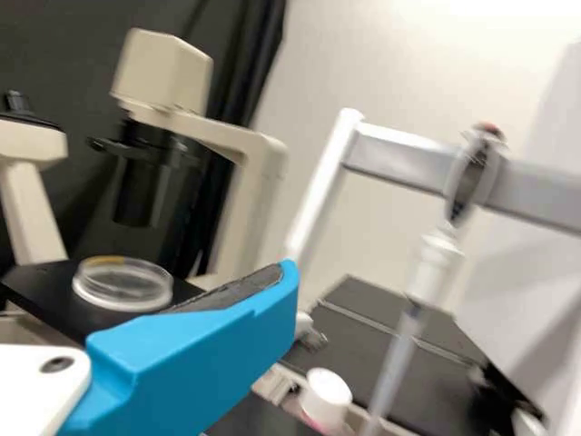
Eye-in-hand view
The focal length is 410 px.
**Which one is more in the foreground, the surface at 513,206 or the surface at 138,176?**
surface at 513,206

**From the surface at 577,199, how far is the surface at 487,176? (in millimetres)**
69

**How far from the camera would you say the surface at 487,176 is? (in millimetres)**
344

